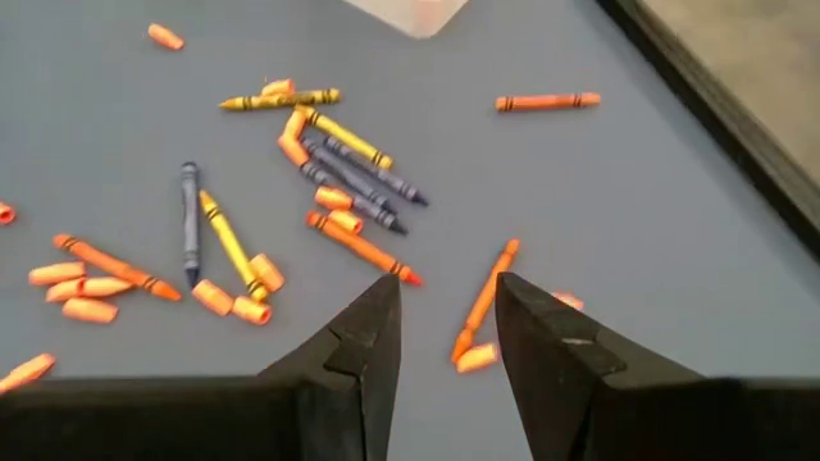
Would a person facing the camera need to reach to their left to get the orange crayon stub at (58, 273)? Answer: No
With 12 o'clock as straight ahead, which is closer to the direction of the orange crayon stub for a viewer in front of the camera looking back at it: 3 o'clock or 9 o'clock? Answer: 3 o'clock
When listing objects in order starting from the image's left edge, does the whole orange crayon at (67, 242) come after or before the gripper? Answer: Before
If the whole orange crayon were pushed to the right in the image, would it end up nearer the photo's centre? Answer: Yes
